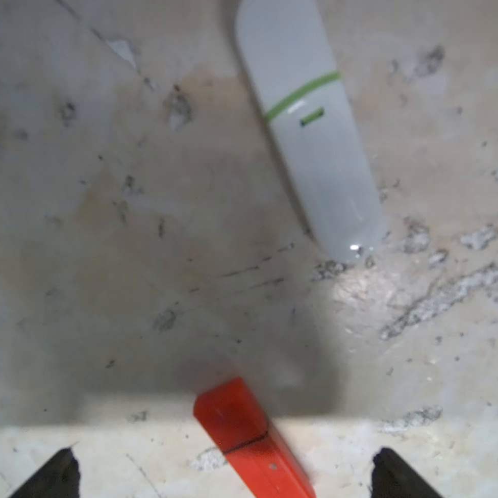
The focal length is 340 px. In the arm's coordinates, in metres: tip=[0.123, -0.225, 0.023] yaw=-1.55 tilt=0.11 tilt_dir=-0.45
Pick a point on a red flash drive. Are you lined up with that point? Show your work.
Red flash drive: at (228, 413)
Going straight down, the gripper lands at: (235, 434)
Error right in the image: about -0.002 m
Error up in the image: about 0.007 m
Image right, in the arm's axes = (cos(yaw), sin(yaw)) = (cos(-1.55), sin(-1.55)) = (0.021, -1.000)
Image up, in the arm's axes = (-sin(yaw), cos(yaw)) = (1.000, 0.021)
Move = error right * image right + error up * image up = -0.002 * (0.021, -1.000) + 0.007 * (1.000, 0.021) = (0.007, 0.002) m
Target = tip + move = (0.123, -0.225) + (0.007, 0.002) = (0.130, -0.223) m
Length of the move = sqrt(0.007^2 + 0.002^2) = 0.007 m
Lined up (within 0.02 m)? 0.007 < 0.02, so yes
